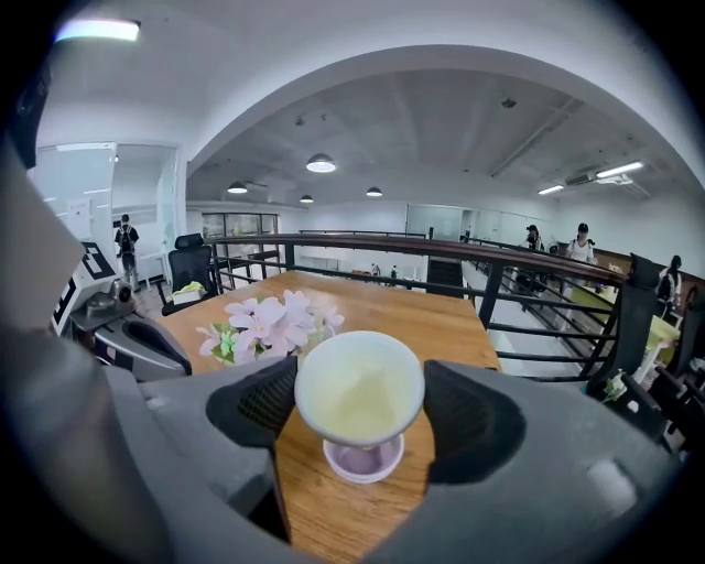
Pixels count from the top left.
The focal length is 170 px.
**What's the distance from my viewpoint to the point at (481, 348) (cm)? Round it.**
36 cm

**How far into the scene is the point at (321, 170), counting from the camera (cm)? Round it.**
265 cm

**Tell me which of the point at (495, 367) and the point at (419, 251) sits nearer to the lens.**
the point at (495, 367)

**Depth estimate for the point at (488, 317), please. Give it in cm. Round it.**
72 cm

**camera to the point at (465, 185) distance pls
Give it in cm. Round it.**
423 cm

